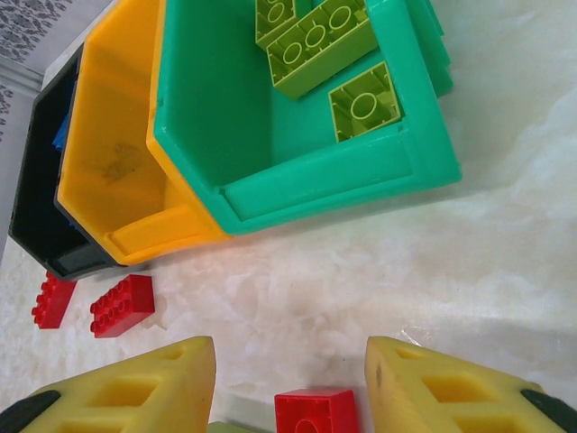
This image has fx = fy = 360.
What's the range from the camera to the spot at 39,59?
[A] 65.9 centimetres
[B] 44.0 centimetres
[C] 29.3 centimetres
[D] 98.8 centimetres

A

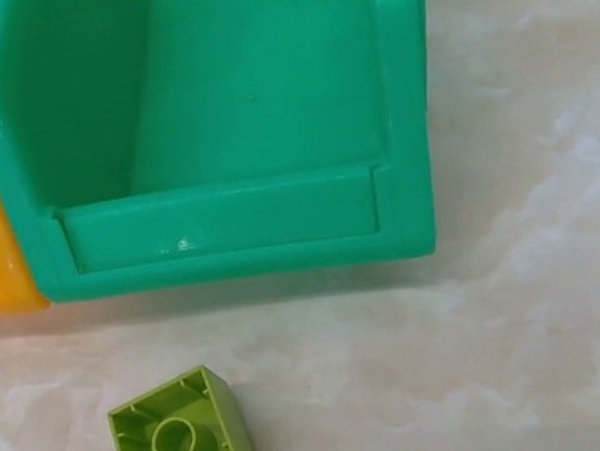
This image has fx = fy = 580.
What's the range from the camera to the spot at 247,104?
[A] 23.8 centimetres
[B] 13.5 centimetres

A

